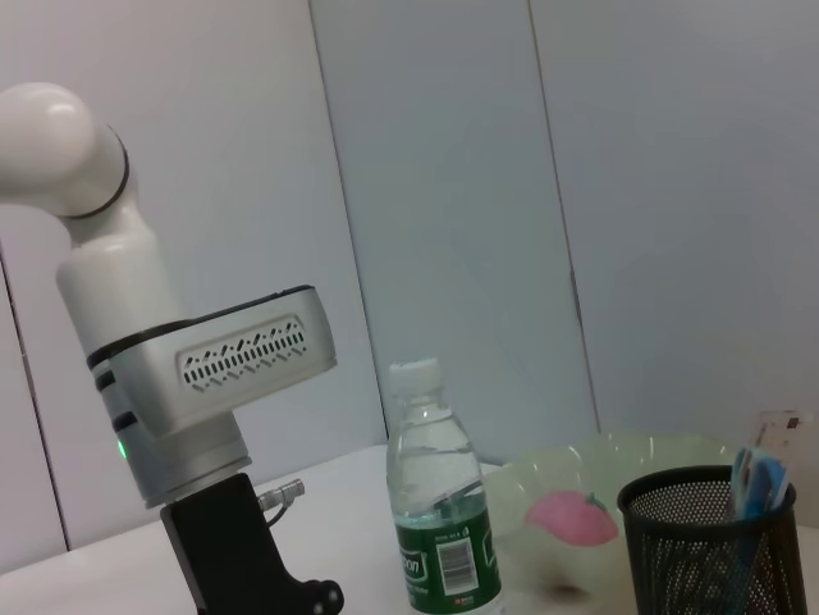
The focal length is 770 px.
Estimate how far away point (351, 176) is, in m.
1.00
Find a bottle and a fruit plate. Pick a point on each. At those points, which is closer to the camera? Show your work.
Bottle: pixel (433, 468), depth ≈ 46.7 cm
Fruit plate: pixel (553, 499), depth ≈ 54.0 cm
Compare the depths: 46.7 < 54.0
Closer to the camera: bottle
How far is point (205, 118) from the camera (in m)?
0.93
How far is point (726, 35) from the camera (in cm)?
53.7
